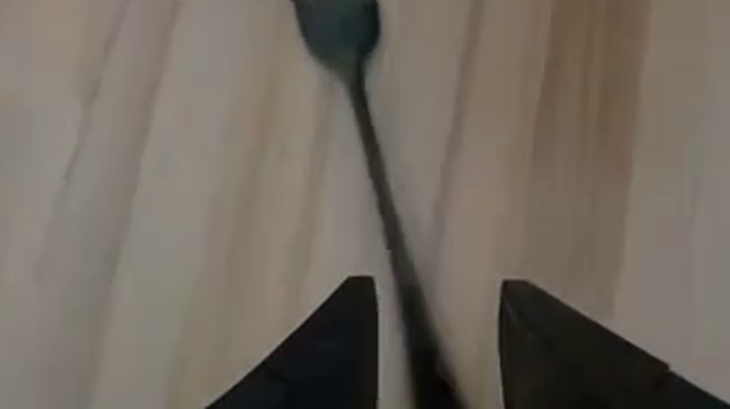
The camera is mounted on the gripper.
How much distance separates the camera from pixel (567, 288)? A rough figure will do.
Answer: approximately 8 in
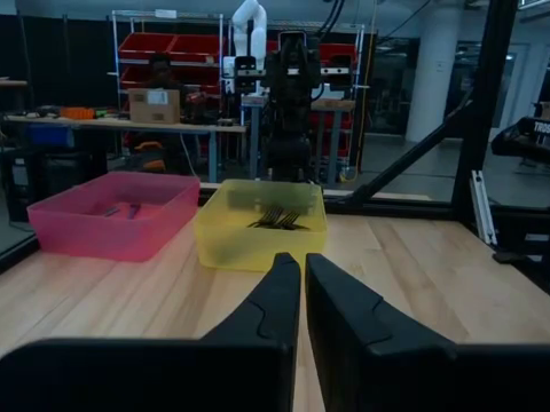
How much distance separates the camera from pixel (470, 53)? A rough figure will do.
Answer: approximately 173 in
